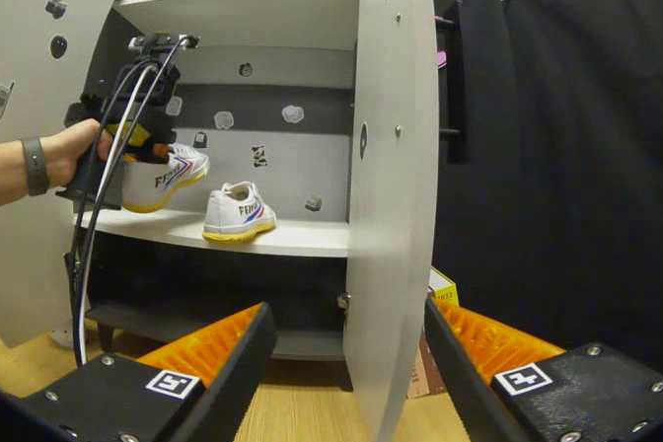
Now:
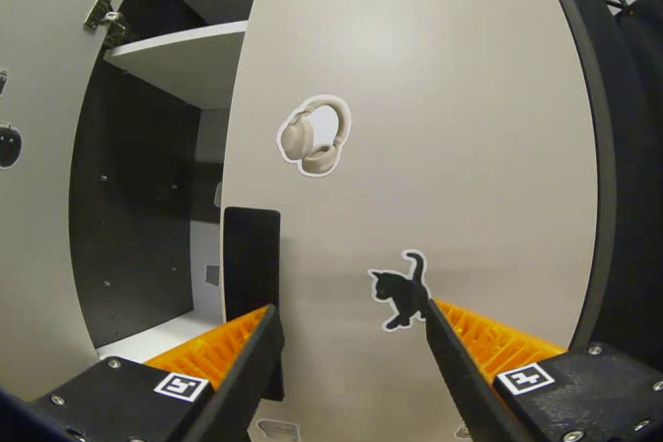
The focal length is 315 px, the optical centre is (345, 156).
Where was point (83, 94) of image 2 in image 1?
[102, 25]
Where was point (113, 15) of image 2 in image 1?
out of view
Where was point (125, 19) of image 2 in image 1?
out of view
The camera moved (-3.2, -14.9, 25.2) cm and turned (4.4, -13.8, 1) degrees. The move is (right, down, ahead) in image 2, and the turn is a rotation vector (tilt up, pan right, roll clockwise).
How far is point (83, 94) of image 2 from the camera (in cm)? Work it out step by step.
In image 1: (102, 25)
Lens distortion: too large to triangulate
Depth ~ 27.1 cm
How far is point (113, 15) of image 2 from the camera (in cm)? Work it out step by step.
In image 1: out of view, so can't triangulate
Depth ~ 28.2 cm
